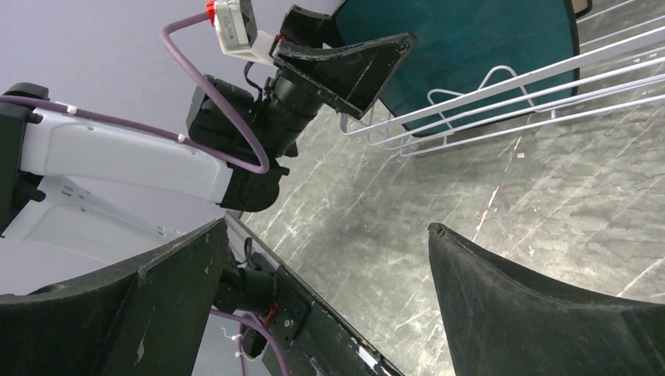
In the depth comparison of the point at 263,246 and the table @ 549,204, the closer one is the table @ 549,204.
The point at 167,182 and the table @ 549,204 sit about 14.8 inches from each other.
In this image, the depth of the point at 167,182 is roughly 14.0 inches.
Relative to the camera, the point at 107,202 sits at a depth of 14.9 inches.
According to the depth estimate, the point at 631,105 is 11.3 inches from the camera.
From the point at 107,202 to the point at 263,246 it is 11.5 inches.
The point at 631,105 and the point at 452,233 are 10.9 inches apart.
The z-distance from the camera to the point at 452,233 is 4.9 inches.
